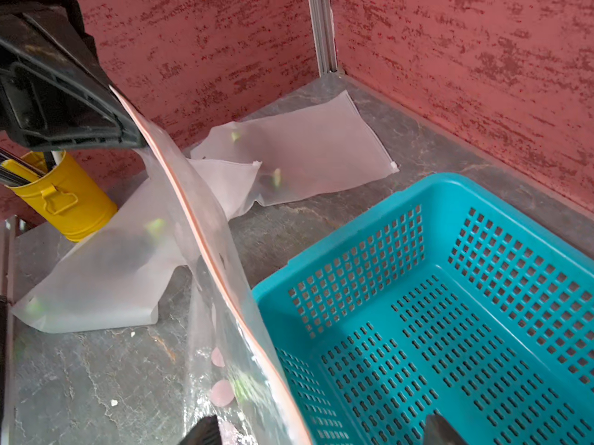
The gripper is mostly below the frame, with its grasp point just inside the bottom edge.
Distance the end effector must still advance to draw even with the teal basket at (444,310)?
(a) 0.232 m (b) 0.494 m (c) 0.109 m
a
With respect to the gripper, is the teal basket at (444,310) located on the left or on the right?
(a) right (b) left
a
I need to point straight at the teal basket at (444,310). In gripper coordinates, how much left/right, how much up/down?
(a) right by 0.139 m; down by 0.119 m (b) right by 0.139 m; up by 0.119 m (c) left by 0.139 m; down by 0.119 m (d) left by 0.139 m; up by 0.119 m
a
